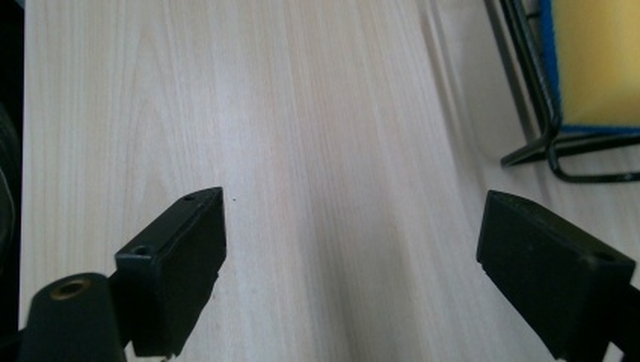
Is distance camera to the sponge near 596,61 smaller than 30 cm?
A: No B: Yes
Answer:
B: Yes
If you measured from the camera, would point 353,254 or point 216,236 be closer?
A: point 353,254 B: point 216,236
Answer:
B: point 216,236
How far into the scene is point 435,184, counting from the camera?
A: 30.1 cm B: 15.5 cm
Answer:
B: 15.5 cm
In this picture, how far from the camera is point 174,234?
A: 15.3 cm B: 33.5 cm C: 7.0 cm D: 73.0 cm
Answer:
C: 7.0 cm
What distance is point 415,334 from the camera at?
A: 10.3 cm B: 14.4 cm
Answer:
B: 14.4 cm
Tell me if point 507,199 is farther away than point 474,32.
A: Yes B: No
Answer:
B: No
